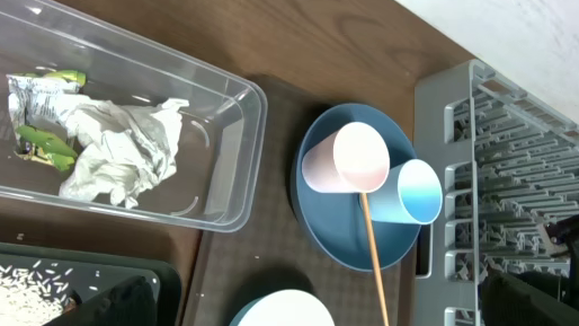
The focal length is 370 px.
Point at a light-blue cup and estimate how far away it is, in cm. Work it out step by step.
Location: (392, 204)
Edges: (404, 163), (404, 222)
Span in pixels = 222 − 163 = 59 px
Physical span ≈ 6.9 cm
Distance from the camera = focal length × physical span ÷ span in pixels = 370 × 6.9 ÷ 59 = 43.3 cm
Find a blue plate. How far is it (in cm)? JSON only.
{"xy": [329, 214], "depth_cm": 45.8}
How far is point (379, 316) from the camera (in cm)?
47.3
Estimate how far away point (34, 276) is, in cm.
28.7
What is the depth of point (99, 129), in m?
0.292
